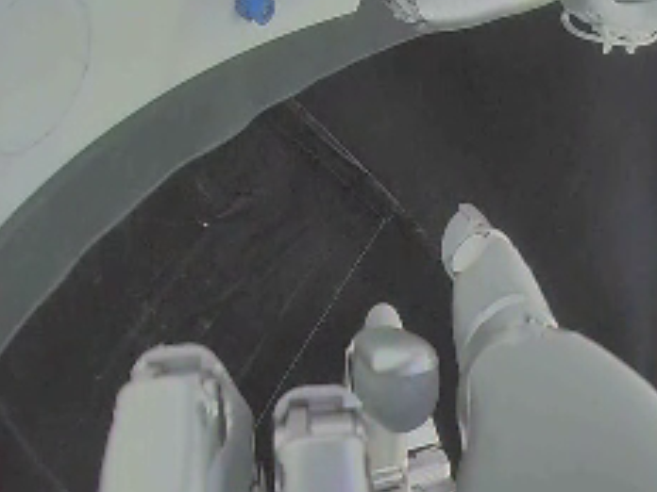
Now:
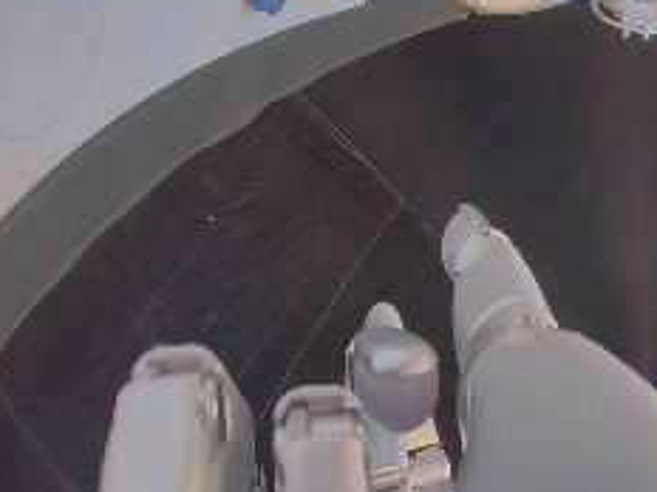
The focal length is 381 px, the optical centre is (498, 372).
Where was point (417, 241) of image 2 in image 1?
[412, 245]
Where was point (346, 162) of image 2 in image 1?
[341, 167]
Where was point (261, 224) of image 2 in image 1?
[257, 230]
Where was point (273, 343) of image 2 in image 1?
[268, 349]
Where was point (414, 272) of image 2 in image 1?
[410, 276]
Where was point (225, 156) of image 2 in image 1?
[220, 163]
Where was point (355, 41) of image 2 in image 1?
[347, 47]
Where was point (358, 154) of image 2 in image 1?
[353, 159]
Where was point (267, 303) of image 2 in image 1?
[262, 309]
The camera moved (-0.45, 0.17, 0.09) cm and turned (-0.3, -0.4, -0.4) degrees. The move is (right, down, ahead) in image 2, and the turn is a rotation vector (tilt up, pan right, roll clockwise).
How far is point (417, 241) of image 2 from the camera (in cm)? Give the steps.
Match in image 1: (412, 245)
Lens distortion: too large to triangulate
Depth by eye ≈ 91.2 cm
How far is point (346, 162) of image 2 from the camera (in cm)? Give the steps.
Match in image 1: (341, 167)
Lens distortion: too large to triangulate
Depth by eye ≈ 80.6 cm
